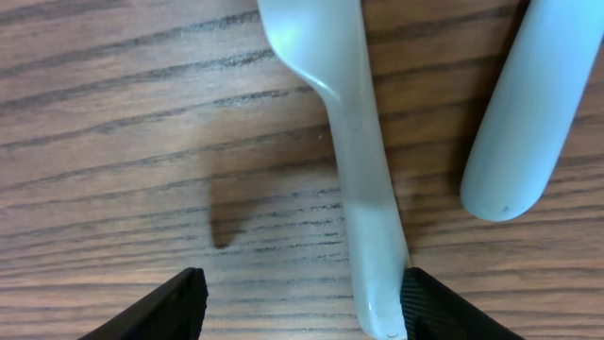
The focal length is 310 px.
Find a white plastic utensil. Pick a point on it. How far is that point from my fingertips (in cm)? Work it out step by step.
Where the fingertips would meet: at (298, 281), depth ≈ 9.5 cm
White plastic utensil: at (535, 99), depth ≈ 7.2 cm
Ahead = object depth - fingertip depth = 7.2 - 9.5 = -2.3 cm
Right of the fingertips ≈ 5.6 cm
Down from the fingertips ≈ -5.1 cm
Straight-line distance = √(ahead² + right² + down²) = √((-2.3)² + 5.6² + (-5.1)²) = 7.9 cm
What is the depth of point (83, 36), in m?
0.075
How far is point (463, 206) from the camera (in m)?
0.087
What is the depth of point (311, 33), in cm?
7.1
